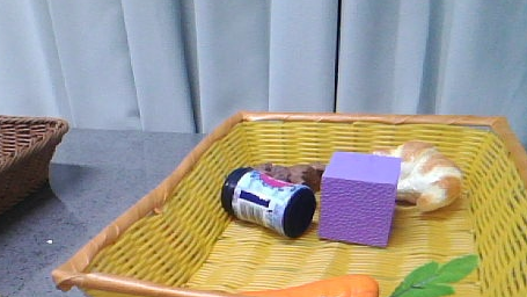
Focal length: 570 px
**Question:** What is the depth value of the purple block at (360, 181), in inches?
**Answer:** 18.3 inches

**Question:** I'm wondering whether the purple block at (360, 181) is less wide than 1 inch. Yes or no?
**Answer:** no

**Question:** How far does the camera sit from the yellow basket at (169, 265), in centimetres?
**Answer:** 44.5 centimetres

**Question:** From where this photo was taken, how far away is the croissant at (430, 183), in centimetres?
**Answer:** 51.5 centimetres

